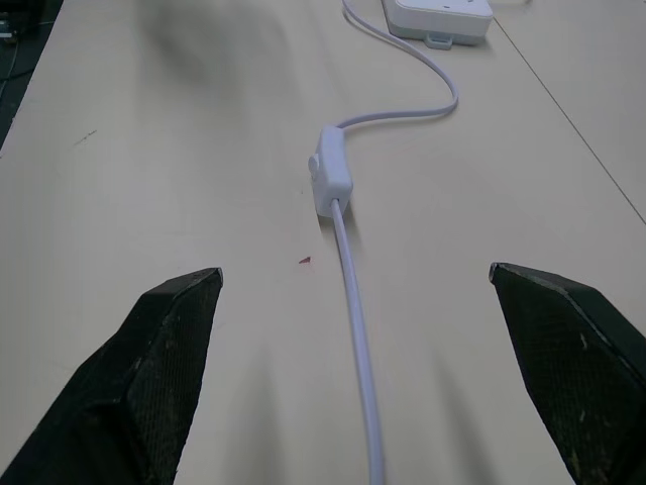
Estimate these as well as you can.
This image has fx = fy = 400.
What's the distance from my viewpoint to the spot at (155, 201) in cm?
21.7

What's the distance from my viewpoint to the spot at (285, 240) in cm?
21.5

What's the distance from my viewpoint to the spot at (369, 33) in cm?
35.3

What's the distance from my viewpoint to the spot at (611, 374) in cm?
6.1

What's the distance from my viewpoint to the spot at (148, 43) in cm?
29.6

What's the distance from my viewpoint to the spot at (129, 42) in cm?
29.3

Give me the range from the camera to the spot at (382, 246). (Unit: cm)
22.3

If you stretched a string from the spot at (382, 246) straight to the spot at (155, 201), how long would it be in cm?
12.7

